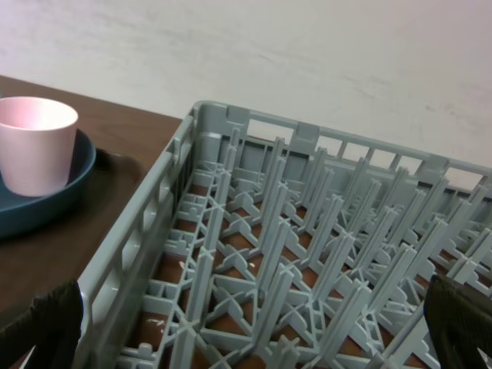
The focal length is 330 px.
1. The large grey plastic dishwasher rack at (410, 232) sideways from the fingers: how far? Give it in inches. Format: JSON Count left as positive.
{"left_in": -7.5}
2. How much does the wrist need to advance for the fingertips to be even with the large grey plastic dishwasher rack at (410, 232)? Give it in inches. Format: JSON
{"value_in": 11.1}
